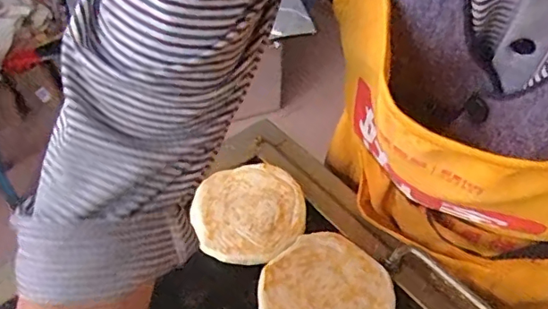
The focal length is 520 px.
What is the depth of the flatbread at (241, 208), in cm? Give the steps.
Edges: (189, 214), (307, 214)
Physical span ≈ 12.8 cm
Apparent span = 307 − 189 = 118 px
Distance = focal length × physical span / apparent span = 520 × 12.8 / 118 = 56.4 cm
